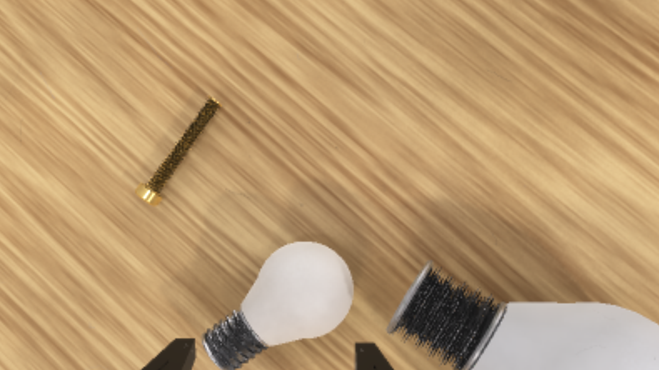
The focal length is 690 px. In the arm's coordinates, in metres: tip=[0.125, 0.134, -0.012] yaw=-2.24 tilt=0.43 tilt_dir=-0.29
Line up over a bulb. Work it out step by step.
Bulb: pixel (284, 305)
Going straight down, the gripper lands at: (328, 331)
Gap right in the image ≈ -0.013 m
Gap up in the image ≈ 0.008 m
Image right, in the arm's axes = (cos(yaw), sin(yaw)) = (cos(-2.24), sin(-2.24)) = (-0.620, -0.784)
Image up, in the arm's axes = (-sin(yaw), cos(yaw)) = (0.784, -0.620)
Move = gap right · image right + gap up · image up = -0.013 · (-0.620, -0.784) + 0.008 · (0.784, -0.620) = (0.014, 0.005) m
Goal = tip + move = (0.125, 0.134) + (0.014, 0.005) = (0.139, 0.139) m
Distance to move = √(0.014² + 0.005²) = 0.015 m
Lined up before moving (within 0.02 m)? 0.015 < 0.02, so yes
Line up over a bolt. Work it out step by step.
Bolt: pixel (176, 155)
Going straight down, the gripper lands at: (328, 331)
Gap right in the image ≈ -0.057 m
Gap up in the image ≈ 0.059 m
Image right, in the arm's axes = (cos(yaw), sin(yaw)) = (cos(-2.24), sin(-2.24)) = (-0.620, -0.784)
Image up, in the arm's axes = (-sin(yaw), cos(yaw)) = (0.784, -0.620)
Move = gap right · image right + gap up · image up = -0.057 · (-0.620, -0.784) + 0.059 · (0.784, -0.620) = (0.082, 0.008) m
Goal = tip + move = (0.125, 0.134) + (0.082, 0.008) = (0.207, 0.142) m
Distance to move = √(0.082² + 0.008²) = 0.082 m
Lined up before moving (within 0.02 m)? 0.082 ≥ 0.02, so no
